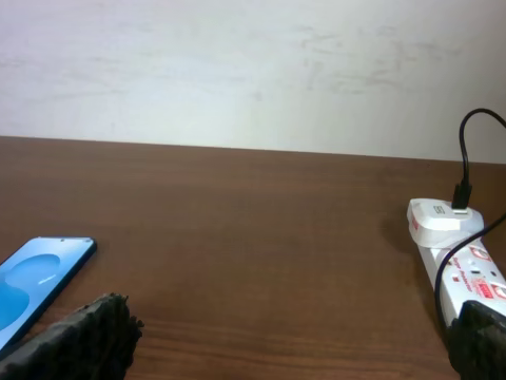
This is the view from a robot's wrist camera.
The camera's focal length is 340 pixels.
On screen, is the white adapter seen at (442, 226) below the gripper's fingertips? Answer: No.
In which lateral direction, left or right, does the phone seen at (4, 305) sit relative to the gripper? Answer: The phone seen at (4, 305)? left.
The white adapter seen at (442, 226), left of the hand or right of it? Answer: The answer is right.
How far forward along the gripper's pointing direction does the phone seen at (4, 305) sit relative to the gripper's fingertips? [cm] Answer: 15.0 centimetres along the approach axis.
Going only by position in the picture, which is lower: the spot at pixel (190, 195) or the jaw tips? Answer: In the picture, the jaw tips appear lower than the spot at pixel (190, 195).
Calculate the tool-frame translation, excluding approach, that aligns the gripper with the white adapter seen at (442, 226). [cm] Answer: Move 14.6 centimetres right and 10.6 centimetres down.
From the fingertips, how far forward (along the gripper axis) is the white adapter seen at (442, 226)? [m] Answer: Estimated 0.227 metres.
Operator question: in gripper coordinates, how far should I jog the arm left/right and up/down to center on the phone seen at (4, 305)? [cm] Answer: It's 25.1 centimetres left and 14.2 centimetres down in the gripper's frame.
